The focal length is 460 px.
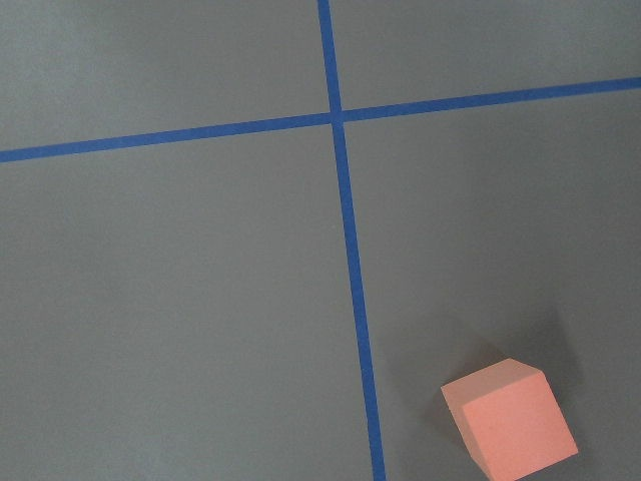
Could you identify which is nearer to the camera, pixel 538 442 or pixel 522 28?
pixel 538 442

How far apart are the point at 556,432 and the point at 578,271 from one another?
14.1cm

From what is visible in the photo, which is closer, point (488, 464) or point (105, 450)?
point (488, 464)

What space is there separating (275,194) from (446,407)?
22.7 cm

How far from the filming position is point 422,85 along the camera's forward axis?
0.40 metres

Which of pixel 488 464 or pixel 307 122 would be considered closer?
pixel 488 464

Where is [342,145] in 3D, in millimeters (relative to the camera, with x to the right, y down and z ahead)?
(19, -83, 401)

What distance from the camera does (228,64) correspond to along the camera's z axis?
0.41 metres

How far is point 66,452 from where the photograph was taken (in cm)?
38.7

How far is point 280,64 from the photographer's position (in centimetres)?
40.7

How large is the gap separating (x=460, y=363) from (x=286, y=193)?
0.667 ft

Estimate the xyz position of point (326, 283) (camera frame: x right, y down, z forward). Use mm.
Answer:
(5, 34, 393)

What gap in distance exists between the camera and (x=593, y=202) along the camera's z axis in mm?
394

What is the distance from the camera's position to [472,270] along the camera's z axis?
15.42 inches

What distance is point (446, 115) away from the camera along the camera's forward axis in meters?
0.40

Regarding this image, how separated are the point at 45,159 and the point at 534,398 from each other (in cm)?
43.5

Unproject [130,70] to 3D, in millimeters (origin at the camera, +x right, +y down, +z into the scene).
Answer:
(-167, -151, 409)

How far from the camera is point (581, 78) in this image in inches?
15.81

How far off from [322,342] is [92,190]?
23.6 centimetres

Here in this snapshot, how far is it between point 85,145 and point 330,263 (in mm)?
236

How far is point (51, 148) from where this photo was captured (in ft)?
1.33
